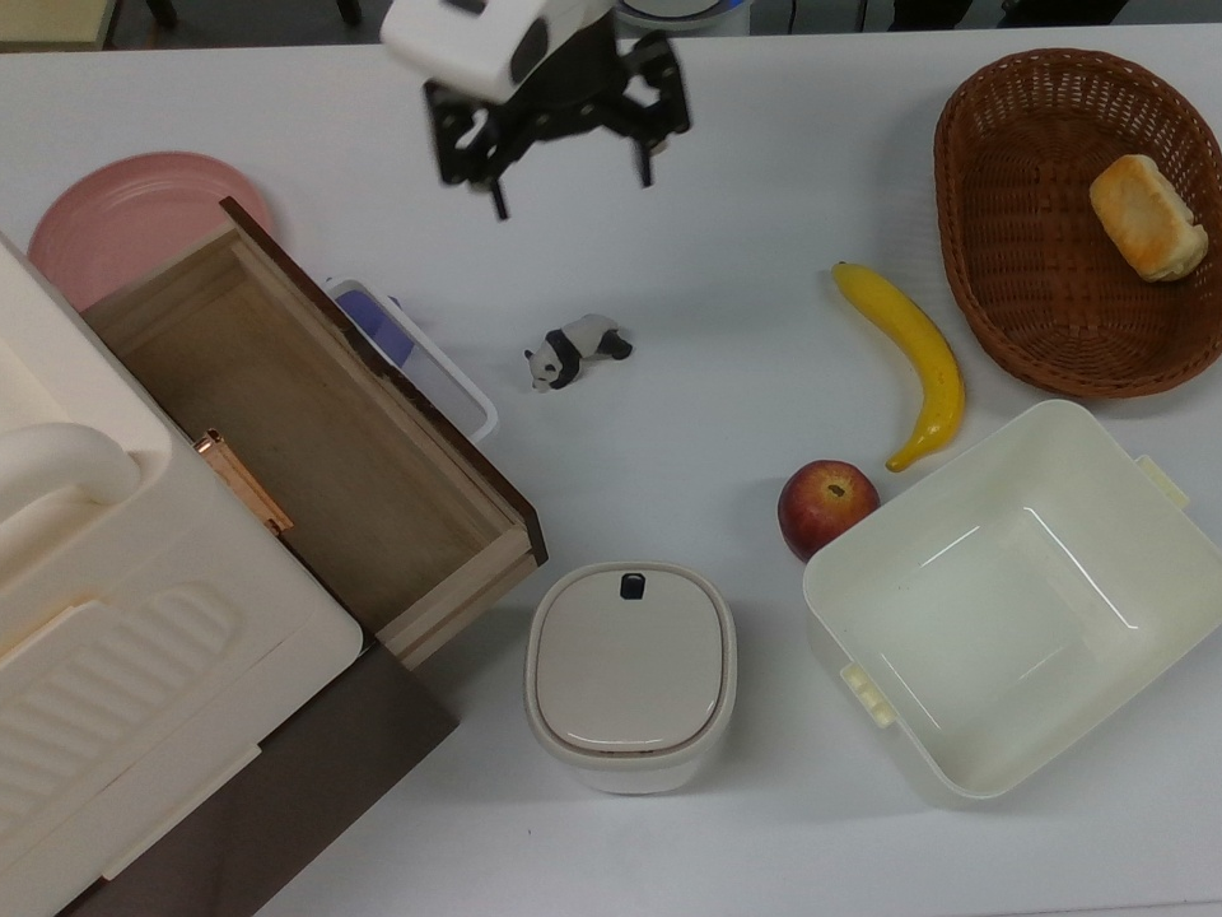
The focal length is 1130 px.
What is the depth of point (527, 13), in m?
0.505
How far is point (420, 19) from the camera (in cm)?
50.7
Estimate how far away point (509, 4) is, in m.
0.505
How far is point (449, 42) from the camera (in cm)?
50.4
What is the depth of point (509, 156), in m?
0.642
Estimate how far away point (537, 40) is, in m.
0.521
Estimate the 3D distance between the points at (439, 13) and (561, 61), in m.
0.075
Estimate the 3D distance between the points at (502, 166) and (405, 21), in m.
0.151
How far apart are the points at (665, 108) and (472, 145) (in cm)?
11.5
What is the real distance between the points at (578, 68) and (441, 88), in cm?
8.8
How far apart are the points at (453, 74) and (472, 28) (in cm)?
2.2
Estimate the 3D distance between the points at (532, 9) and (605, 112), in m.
0.131
